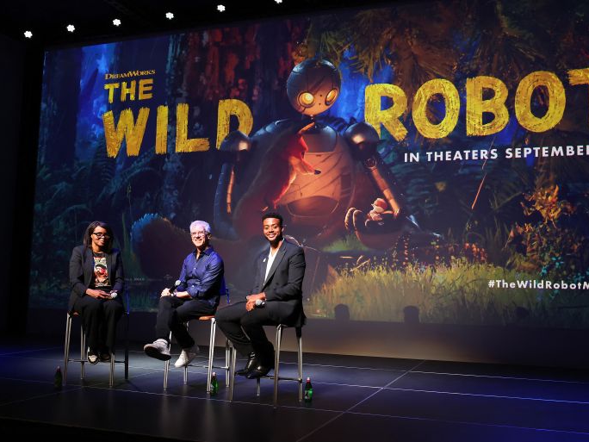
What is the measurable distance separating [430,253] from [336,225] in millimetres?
977

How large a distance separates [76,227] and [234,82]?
2508 mm

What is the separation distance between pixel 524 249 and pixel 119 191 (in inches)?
172

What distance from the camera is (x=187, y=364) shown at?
4.37 m

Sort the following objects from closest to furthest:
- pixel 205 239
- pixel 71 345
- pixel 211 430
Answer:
pixel 211 430, pixel 205 239, pixel 71 345

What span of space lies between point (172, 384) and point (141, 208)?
9.99ft

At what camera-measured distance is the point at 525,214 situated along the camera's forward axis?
18.8 feet

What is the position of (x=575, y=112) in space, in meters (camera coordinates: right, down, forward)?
(2.51, -0.97, 5.67)

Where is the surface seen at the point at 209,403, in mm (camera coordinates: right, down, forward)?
(-513, 1105, 3870)

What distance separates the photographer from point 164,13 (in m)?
7.15

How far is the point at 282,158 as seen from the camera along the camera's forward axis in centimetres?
662

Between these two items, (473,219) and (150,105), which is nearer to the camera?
(473,219)

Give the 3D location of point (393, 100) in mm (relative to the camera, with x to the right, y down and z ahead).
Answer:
(975, -1191, 6293)

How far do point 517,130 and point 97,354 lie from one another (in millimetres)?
4081

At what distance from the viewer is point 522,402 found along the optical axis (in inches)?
158

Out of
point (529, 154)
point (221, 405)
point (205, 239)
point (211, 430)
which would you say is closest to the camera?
point (211, 430)

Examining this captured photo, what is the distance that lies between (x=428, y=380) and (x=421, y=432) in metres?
1.62

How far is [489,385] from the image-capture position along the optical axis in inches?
182

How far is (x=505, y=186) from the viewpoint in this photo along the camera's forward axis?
5813 mm

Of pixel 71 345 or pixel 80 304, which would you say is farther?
pixel 71 345

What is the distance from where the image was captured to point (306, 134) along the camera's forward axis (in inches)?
258

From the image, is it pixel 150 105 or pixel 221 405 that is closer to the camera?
pixel 221 405

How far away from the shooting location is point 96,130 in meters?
7.47
